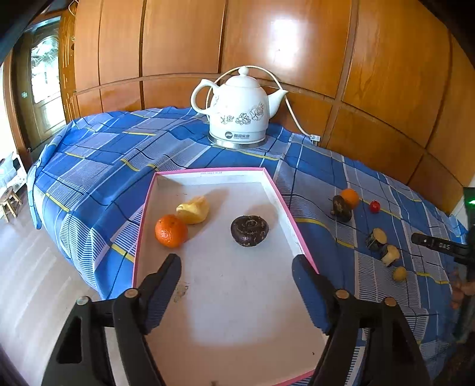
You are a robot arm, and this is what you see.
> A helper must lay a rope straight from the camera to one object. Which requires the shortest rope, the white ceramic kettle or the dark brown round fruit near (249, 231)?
The dark brown round fruit
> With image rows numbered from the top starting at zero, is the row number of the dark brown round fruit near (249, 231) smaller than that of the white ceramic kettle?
No
